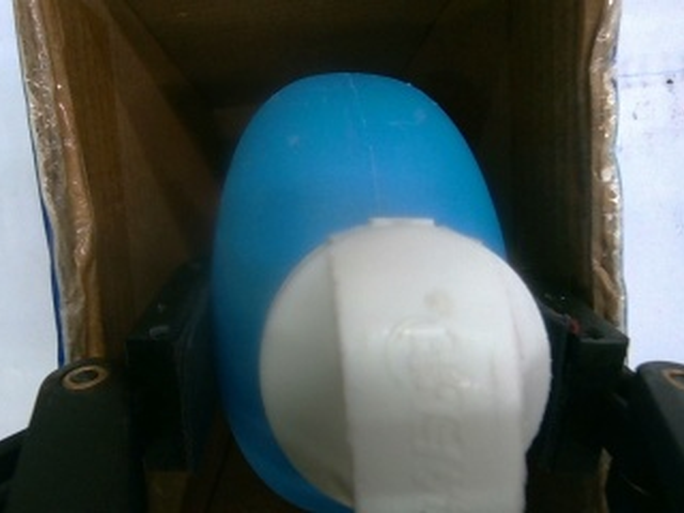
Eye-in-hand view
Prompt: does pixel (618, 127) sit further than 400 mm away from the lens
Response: nope

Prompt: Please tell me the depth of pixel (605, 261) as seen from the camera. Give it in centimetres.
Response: 8.6 cm

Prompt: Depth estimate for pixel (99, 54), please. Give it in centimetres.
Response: 9.4 cm

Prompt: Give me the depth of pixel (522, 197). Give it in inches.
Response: 3.9 in

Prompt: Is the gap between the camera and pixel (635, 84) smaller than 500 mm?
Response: yep

